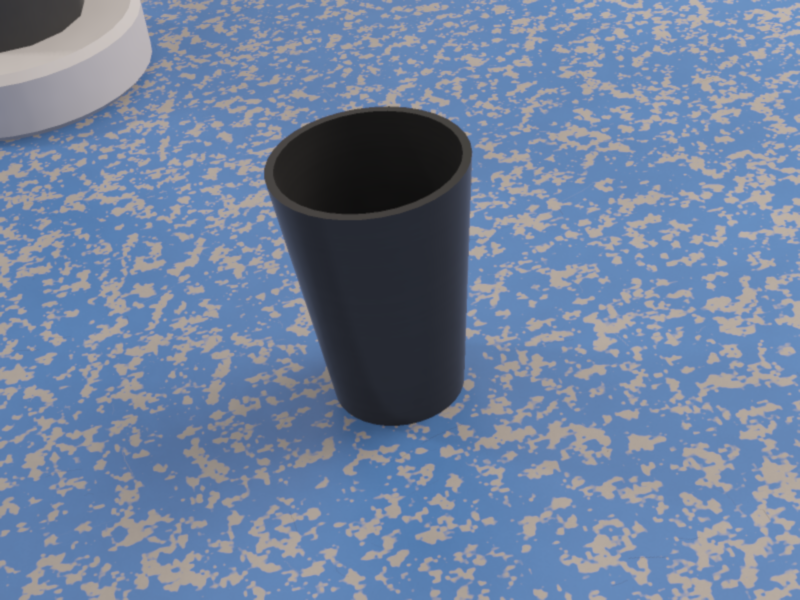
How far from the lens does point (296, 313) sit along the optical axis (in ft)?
1.786

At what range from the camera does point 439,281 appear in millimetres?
449

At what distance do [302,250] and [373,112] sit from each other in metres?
0.061

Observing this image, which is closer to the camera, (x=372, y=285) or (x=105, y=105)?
(x=372, y=285)

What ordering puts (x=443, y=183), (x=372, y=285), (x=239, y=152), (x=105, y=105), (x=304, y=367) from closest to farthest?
(x=372, y=285) → (x=443, y=183) → (x=304, y=367) → (x=239, y=152) → (x=105, y=105)

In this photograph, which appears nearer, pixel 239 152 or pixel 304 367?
pixel 304 367

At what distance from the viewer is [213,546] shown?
0.451m

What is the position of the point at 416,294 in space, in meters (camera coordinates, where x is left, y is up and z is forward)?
(-0.005, 0.002, 0.446)

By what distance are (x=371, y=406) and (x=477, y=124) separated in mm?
205

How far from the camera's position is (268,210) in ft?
1.983

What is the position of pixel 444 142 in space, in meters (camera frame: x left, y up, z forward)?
(-0.015, 0.053, 0.463)

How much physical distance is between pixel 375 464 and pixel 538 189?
17.3 cm

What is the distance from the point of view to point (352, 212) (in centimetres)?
49.0

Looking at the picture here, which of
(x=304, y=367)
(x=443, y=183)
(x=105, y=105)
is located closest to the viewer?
(x=443, y=183)

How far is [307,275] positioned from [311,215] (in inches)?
1.21

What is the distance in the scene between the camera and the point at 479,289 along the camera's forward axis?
1.784 ft

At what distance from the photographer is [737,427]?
46.8 cm

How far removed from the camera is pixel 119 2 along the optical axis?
0.708 meters

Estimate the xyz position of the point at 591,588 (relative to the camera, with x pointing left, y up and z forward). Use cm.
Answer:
(-5.8, -8.8, 42.1)

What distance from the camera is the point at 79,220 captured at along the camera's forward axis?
2.016 feet

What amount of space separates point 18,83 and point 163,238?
12.6cm

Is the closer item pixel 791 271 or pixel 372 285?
pixel 372 285

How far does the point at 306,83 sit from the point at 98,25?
0.352 ft
